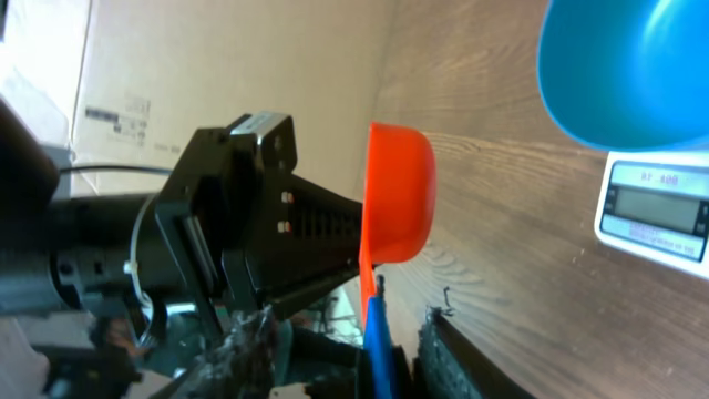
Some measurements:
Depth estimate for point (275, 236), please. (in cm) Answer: About 14.8 cm.
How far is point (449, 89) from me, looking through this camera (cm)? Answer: About 56.7 cm.
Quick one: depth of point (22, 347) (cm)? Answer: About 28.2 cm.
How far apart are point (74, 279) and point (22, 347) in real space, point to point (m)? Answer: About 0.213 m.
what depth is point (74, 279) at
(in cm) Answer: About 14.9 cm.
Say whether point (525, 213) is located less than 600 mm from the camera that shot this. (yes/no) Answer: Yes.
